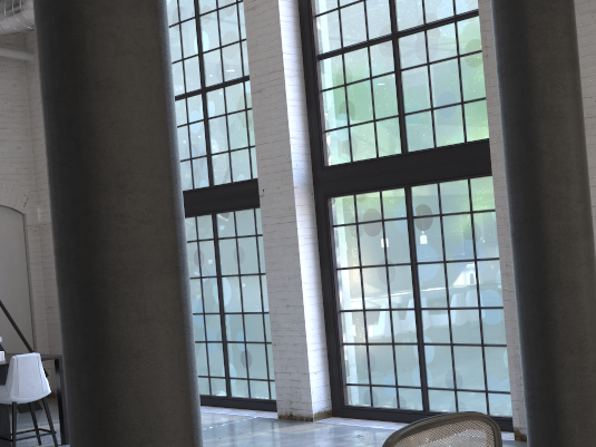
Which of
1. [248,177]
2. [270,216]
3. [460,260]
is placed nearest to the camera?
[460,260]

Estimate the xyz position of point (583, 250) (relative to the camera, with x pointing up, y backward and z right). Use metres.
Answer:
(-0.16, -5.96, 1.76)

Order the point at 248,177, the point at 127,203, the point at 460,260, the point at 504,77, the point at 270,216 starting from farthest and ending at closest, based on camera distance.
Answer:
the point at 248,177 → the point at 270,216 → the point at 460,260 → the point at 504,77 → the point at 127,203

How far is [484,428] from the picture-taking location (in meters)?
3.35

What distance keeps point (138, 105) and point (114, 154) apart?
220mm

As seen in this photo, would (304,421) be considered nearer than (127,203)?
No

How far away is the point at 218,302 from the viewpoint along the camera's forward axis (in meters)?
11.4

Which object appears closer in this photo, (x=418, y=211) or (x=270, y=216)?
(x=418, y=211)

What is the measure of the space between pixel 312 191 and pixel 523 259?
4183 millimetres

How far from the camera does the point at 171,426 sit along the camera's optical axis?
3948 mm

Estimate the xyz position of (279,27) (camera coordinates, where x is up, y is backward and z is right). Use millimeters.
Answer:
(1944, -9919, -179)

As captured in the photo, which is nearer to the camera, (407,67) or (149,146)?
(149,146)

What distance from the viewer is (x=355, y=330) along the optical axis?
973 centimetres

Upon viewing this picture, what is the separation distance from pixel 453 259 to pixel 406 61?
188 centimetres

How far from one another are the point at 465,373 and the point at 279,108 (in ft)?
10.7

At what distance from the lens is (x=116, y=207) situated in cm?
392

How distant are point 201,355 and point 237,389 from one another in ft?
2.48

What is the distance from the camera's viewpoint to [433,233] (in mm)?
8906

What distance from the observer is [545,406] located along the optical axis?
5.97 m

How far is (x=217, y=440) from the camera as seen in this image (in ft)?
30.3

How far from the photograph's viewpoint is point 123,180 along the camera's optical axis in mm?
3925

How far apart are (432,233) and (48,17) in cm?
546

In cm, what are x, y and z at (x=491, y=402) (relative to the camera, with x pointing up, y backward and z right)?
(-157, -847, 169)
